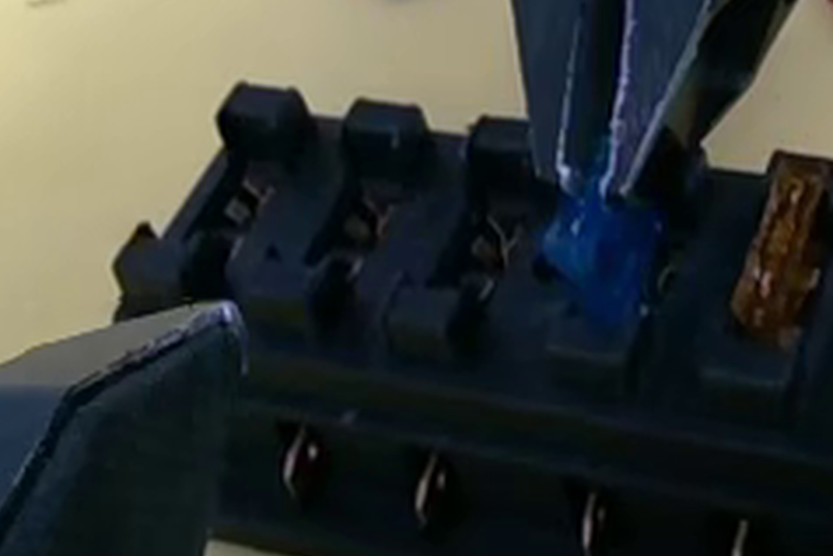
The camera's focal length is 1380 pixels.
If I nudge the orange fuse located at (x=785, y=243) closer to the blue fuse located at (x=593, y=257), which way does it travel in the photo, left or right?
Left.
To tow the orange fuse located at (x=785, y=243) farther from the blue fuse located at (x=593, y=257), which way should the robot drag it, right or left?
Right.
